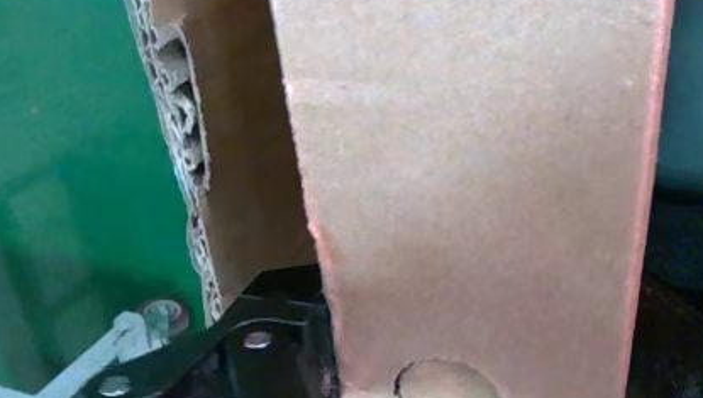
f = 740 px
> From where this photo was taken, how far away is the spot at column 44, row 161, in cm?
150.1 centimetres
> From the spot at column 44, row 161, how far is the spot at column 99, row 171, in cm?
13.1 centimetres
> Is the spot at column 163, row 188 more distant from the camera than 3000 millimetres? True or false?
False
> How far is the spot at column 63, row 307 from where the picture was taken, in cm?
177.1 centimetres
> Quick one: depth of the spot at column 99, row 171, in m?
1.452 metres
